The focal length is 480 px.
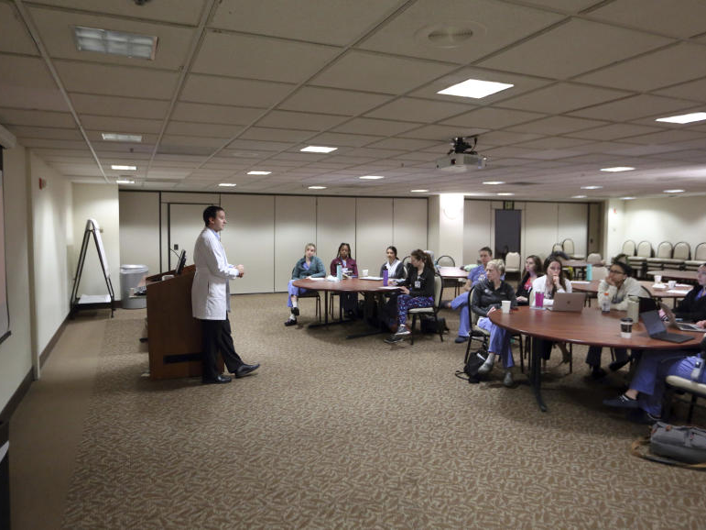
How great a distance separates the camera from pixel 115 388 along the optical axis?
4.64 metres

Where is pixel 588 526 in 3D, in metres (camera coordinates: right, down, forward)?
(1.24, 1.38, 2.60)

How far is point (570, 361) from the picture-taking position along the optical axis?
5452 mm

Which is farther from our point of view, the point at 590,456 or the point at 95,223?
the point at 95,223

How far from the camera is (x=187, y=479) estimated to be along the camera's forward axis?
2.97 meters

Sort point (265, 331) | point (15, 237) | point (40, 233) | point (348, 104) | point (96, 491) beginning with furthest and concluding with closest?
point (265, 331) > point (40, 233) > point (15, 237) > point (348, 104) > point (96, 491)

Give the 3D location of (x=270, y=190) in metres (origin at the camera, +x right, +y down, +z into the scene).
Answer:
(-1.86, -1.68, 10.75)

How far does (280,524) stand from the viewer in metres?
2.55

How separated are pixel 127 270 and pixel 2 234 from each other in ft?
20.0

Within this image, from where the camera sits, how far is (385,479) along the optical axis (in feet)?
9.92

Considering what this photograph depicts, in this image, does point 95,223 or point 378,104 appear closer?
point 378,104

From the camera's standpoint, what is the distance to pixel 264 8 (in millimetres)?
1854

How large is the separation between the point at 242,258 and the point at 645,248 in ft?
38.8

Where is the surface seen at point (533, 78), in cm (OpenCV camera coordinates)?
(104, -108, 283)

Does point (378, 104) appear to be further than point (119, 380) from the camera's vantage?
No

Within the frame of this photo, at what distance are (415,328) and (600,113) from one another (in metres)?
4.46

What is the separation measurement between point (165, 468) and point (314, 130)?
293 cm

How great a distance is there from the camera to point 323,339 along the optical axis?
267 inches

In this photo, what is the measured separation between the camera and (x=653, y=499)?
287 centimetres

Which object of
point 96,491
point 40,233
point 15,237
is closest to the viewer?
point 96,491

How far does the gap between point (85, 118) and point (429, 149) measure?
3388mm

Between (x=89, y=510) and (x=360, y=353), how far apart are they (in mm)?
3789

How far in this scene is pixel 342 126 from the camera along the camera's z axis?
4.14 m
